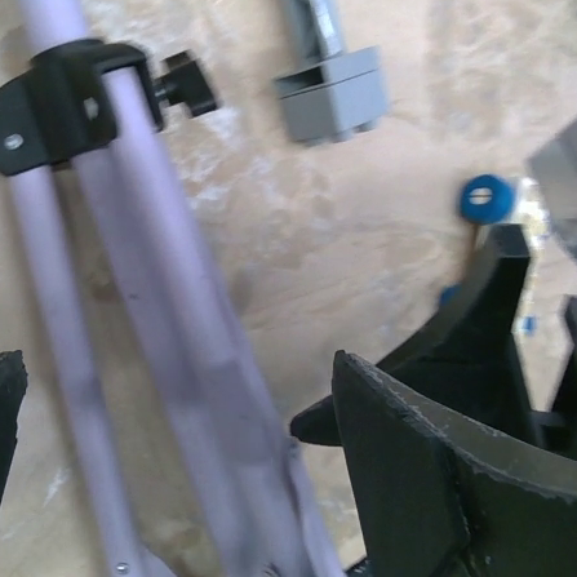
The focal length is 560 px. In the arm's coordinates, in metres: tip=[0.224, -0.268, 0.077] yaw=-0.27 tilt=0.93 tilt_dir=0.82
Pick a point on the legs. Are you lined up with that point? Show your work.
Legs: pixel (169, 279)
Spot straight below the gripper: (92, 331)
Offset right in the picture ≈ 0.013 m
Offset up in the picture ≈ 0.020 m
Picture right, in the arm's axes = (cos(yaw), sin(yaw)) = (cos(-0.27), sin(-0.27)) = (0.964, -0.267)
Picture up, in the arm's axes = (-sin(yaw), cos(yaw)) = (0.267, 0.964)
Move = offset right × picture right + offset up × picture up = 0.013 × (0.964, -0.267) + 0.020 × (0.267, 0.964) = (0.018, 0.016) m
Target = tip + move = (0.224, -0.268) + (0.018, 0.016) = (0.242, -0.252) m
Distance to move = √(0.018² + 0.016²) = 0.024 m
Lined up (within 0.02 m)? 0.024 ≥ 0.02, so no
